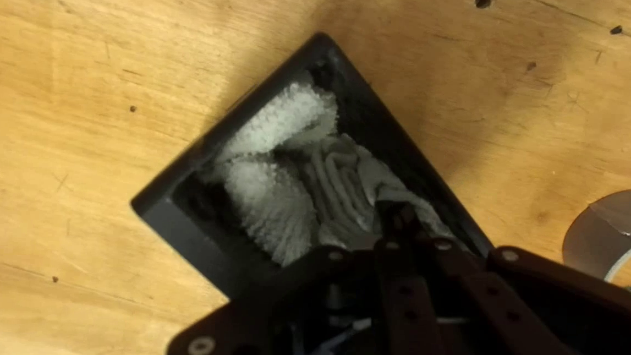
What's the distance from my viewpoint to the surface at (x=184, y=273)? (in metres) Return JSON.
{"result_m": 0.324}
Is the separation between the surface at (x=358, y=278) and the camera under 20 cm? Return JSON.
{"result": true}
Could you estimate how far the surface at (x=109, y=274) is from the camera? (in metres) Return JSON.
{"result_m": 0.330}
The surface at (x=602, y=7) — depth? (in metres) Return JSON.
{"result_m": 0.221}
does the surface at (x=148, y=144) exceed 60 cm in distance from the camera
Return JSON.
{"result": false}
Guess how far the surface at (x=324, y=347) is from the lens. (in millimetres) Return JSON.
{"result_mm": 119}
